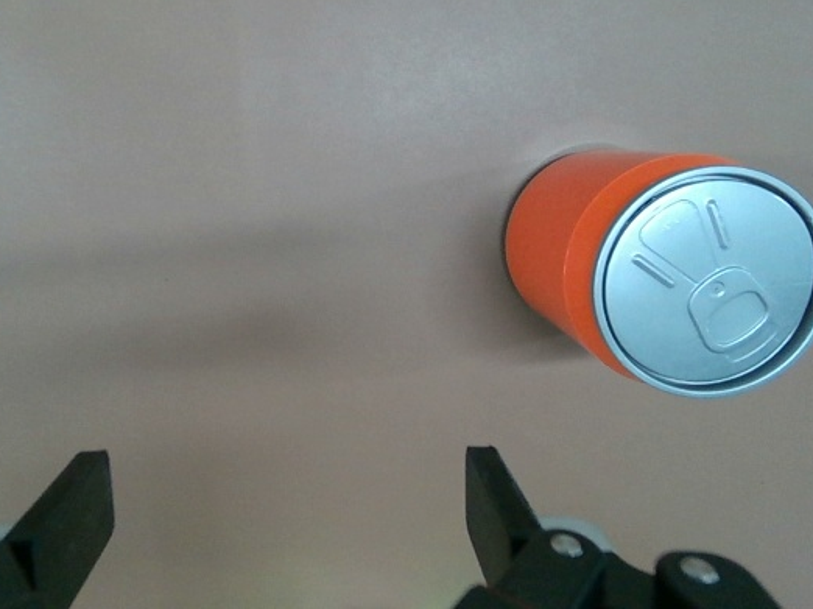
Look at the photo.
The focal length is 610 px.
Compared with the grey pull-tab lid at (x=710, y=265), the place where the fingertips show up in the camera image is lower.
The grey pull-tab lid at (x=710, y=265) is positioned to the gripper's right.
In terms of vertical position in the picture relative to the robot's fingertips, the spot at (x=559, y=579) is further down.
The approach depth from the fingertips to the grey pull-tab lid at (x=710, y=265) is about 24.9 centimeters.
